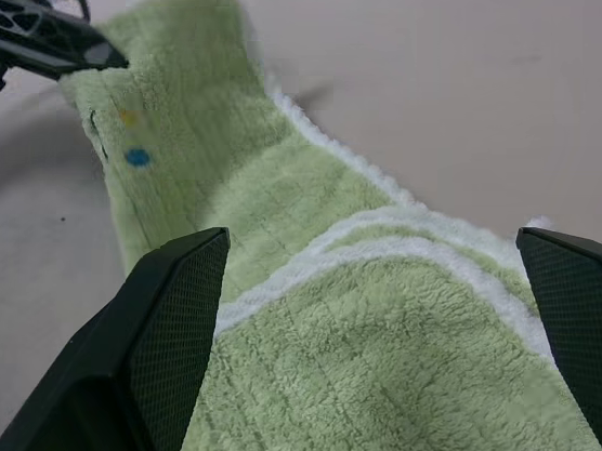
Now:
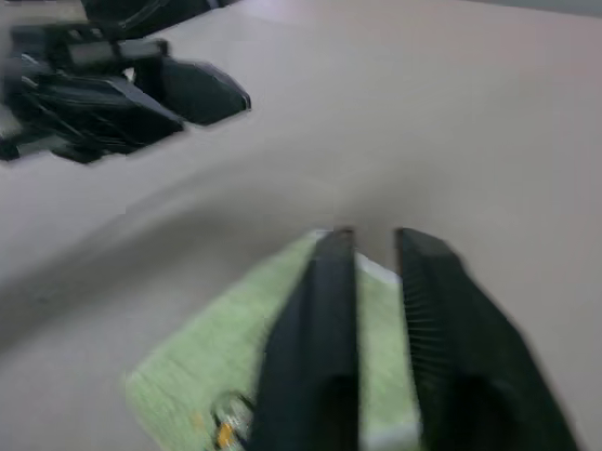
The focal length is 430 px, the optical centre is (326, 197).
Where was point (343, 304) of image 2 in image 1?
on the gripper
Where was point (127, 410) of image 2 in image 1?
hidden
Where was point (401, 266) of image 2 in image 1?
on the gripper
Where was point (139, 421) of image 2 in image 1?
hidden
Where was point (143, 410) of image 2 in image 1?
hidden
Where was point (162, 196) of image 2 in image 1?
hidden
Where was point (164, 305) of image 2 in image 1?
hidden
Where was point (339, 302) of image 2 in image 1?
on the gripper
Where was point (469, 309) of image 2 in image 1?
on the gripper
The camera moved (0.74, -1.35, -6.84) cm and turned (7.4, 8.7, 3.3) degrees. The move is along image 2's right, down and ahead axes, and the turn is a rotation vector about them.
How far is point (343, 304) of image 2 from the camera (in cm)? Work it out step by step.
In image 1: it moves with the camera, so can't triangulate
Depth by eye: about 6.8 cm
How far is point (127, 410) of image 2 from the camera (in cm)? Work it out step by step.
In image 1: hidden, so can't triangulate
Depth by eye: about 21.6 cm
